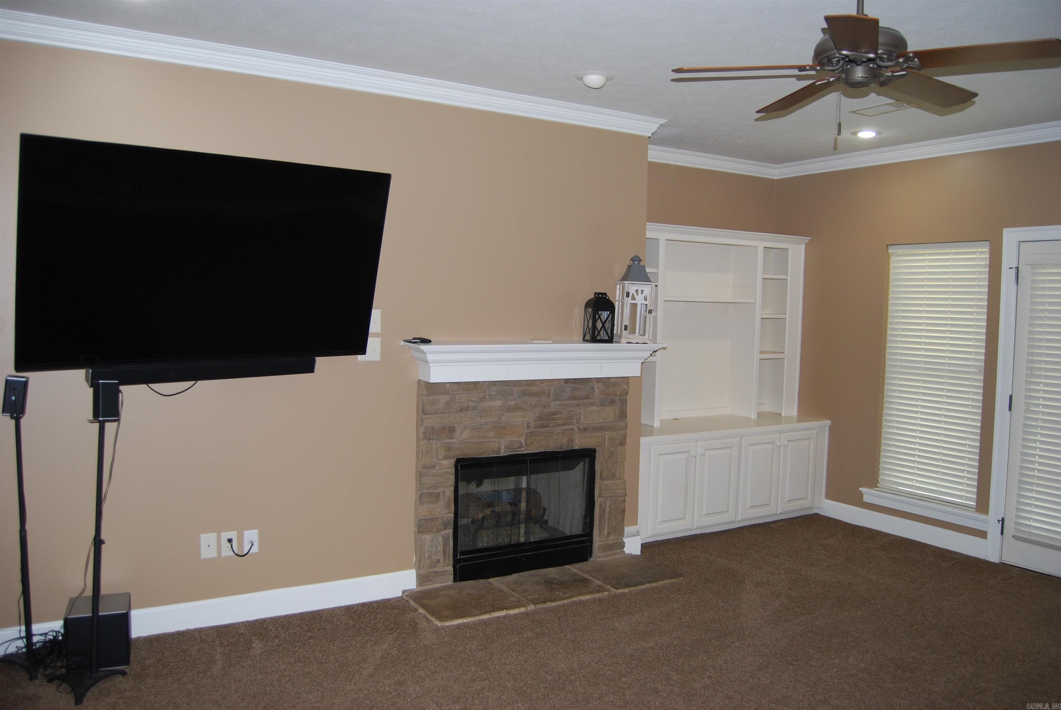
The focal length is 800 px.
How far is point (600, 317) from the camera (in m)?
4.646
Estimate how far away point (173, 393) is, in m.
3.515
